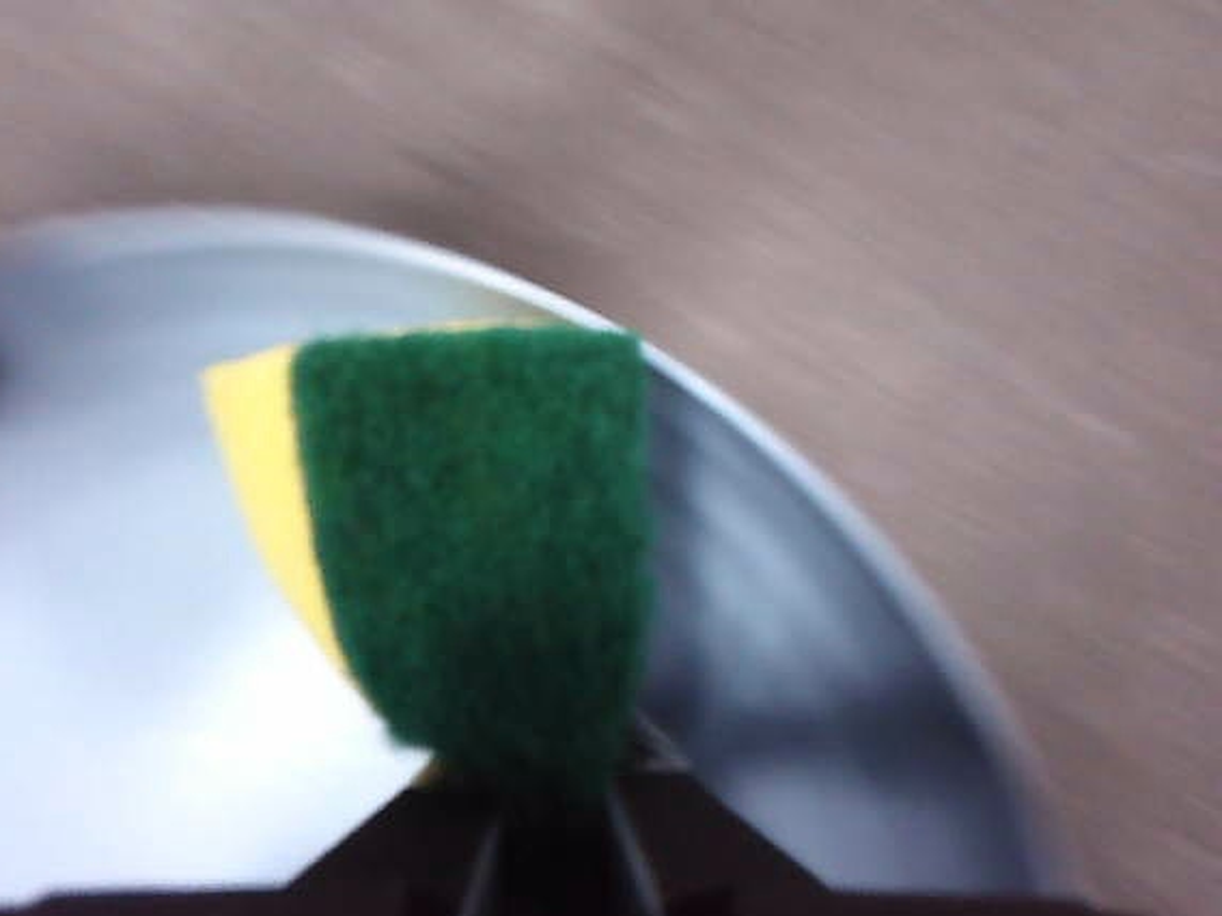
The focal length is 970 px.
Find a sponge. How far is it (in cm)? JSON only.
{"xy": [442, 483], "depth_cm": 9.6}
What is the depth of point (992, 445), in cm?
31.5
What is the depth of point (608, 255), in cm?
33.5
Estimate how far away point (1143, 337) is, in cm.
33.9
